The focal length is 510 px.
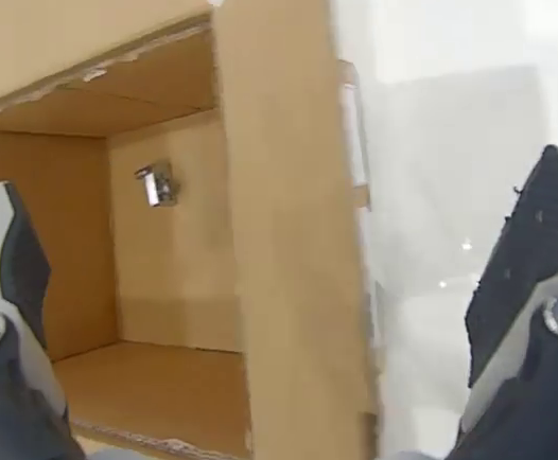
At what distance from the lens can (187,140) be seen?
1.569 ft

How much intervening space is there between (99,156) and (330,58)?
0.448 meters

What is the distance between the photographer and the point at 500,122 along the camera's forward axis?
32.4cm

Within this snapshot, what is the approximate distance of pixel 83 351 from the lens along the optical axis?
1.731 feet

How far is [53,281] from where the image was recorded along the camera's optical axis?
1.639 feet

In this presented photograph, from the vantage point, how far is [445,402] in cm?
36.5

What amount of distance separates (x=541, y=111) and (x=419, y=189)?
97 millimetres

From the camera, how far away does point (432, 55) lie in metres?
0.346

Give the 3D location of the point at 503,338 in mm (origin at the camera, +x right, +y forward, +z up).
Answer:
(36, 85, -18)

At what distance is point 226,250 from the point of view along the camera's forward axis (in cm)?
46.3

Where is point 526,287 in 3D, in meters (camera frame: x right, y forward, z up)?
(0.041, 0.086, -0.010)

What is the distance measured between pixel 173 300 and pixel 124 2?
307 millimetres

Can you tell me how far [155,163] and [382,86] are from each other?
247 mm

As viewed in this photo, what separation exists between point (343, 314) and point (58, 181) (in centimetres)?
43.0

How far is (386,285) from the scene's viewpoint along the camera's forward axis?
0.383 meters

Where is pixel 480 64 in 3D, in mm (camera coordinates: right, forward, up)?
(134, 327, 111)

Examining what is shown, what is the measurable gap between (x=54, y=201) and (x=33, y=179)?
0.030 m

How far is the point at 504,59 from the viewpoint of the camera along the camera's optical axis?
31.8 cm
